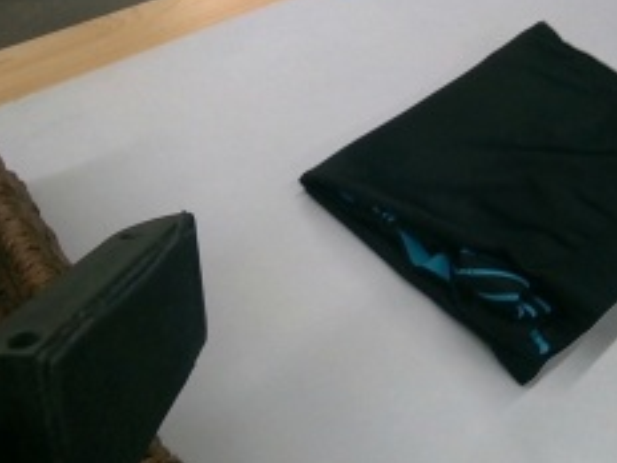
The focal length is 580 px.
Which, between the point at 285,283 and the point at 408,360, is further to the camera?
the point at 285,283

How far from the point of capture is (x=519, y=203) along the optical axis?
258 millimetres

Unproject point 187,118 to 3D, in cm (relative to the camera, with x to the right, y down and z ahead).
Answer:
(-7.0, -6.8, 35.8)

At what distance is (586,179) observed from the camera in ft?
0.878

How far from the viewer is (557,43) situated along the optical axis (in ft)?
1.109

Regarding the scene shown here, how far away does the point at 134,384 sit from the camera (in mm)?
76

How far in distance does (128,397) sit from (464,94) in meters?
0.296

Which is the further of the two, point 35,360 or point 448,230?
point 448,230

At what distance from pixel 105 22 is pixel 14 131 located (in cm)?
14.8

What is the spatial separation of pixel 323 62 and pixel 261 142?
0.084m

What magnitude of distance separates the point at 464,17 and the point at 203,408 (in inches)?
12.72

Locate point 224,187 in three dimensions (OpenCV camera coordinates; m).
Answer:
(-0.043, -0.024, 0.319)

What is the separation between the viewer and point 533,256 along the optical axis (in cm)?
23.3

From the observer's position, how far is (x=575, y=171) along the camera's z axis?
272mm

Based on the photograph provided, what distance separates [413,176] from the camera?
0.916 feet

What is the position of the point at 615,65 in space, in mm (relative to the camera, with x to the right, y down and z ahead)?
(210, -114, 362)

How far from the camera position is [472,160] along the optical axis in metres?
0.283

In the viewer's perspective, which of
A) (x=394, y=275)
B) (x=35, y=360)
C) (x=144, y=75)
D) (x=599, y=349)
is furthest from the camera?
(x=144, y=75)

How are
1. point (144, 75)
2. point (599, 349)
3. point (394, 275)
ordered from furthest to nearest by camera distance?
point (144, 75) > point (394, 275) > point (599, 349)

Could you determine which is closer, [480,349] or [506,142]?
[480,349]

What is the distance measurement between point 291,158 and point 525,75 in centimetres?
15.0

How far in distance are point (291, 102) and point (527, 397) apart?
0.728 ft

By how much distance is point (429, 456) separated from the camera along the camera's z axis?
0.723ft
